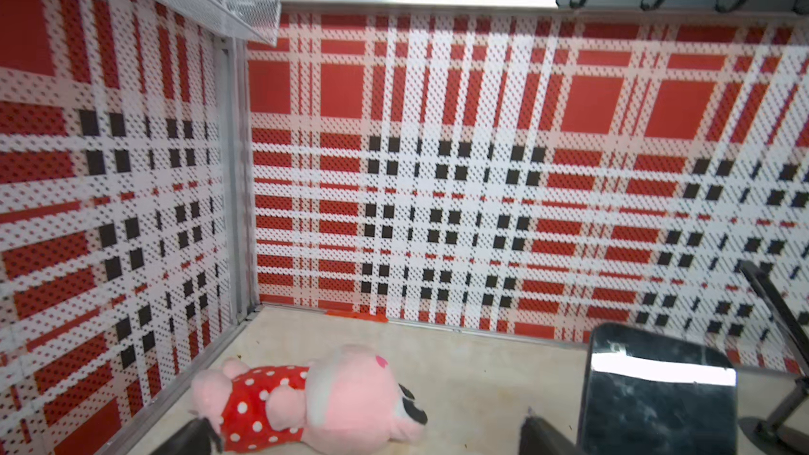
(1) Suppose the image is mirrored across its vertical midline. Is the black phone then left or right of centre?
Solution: left
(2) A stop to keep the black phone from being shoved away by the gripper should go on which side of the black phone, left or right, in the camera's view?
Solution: right
